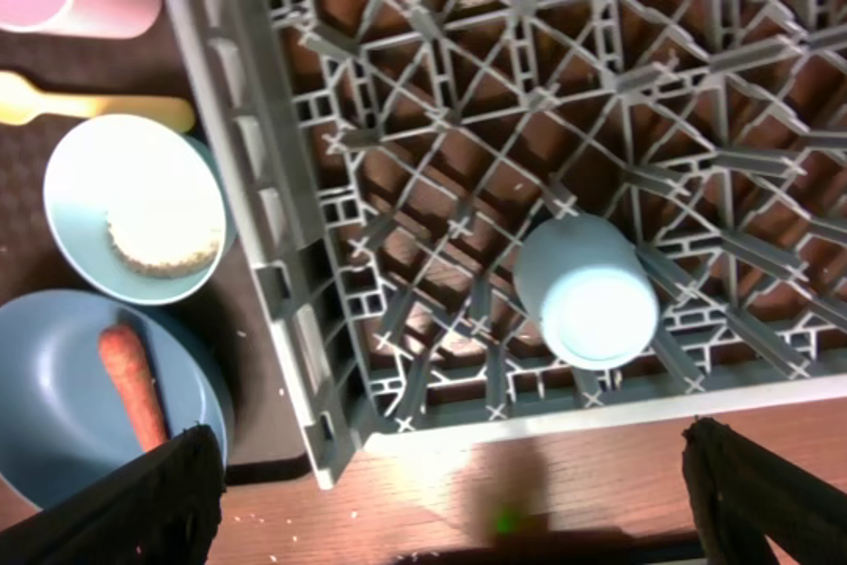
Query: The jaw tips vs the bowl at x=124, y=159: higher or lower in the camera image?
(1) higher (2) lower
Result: (2)
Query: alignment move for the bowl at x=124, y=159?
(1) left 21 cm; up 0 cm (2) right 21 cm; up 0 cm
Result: (1)
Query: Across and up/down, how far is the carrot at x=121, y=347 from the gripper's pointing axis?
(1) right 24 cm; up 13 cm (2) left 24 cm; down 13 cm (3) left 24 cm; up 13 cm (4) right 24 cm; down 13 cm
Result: (2)
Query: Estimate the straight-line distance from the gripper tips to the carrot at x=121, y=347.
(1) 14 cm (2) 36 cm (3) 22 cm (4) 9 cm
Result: (2)
